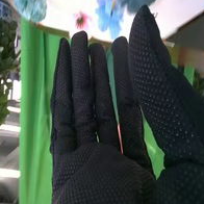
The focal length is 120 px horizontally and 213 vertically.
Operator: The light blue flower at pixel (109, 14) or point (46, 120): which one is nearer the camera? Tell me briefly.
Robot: That would be the light blue flower at pixel (109, 14).
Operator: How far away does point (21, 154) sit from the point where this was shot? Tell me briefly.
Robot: Around 4.0 feet.
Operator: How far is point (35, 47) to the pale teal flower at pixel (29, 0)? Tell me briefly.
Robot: Looks like 4.2 feet.
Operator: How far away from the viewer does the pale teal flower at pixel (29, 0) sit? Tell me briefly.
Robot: It's roughly 0.5 feet from the lens.
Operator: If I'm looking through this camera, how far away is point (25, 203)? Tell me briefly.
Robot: It's about 4.2 feet away.
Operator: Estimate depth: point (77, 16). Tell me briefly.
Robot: Roughly 0.7 feet from the viewpoint.
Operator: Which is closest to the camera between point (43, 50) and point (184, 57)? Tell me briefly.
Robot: Point (184, 57), I think.
